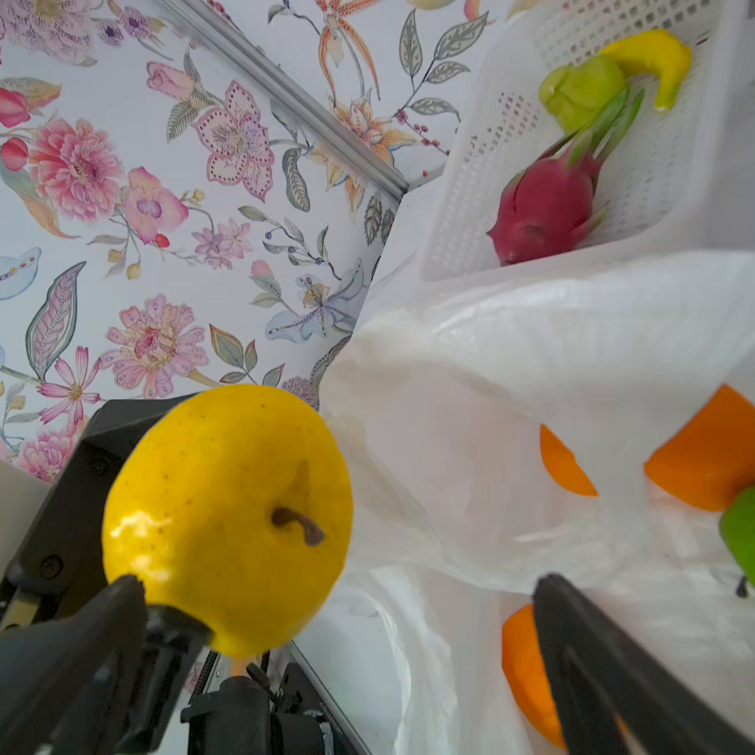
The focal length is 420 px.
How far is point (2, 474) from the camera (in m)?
0.17
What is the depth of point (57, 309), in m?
0.59
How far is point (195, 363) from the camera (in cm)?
68.9
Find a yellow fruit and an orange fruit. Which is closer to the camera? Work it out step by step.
Yellow fruit: pixel (238, 460), depth ≈ 11.6 cm
Orange fruit: pixel (523, 667), depth ≈ 26.5 cm
Comparison: 11.6 < 26.5
Answer: yellow fruit
